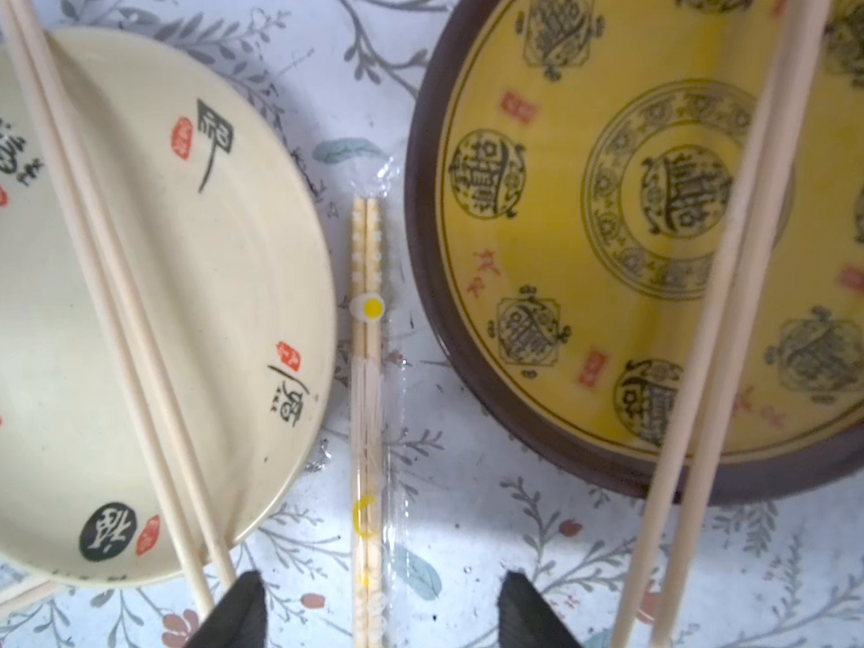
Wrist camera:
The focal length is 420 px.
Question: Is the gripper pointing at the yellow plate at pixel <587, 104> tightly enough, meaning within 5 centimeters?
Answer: Nope

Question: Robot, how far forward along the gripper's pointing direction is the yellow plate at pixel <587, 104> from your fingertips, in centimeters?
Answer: 7.5

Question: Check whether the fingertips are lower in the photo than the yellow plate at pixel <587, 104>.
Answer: Yep

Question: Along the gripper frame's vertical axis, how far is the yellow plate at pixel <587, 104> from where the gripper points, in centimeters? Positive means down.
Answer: -9.4

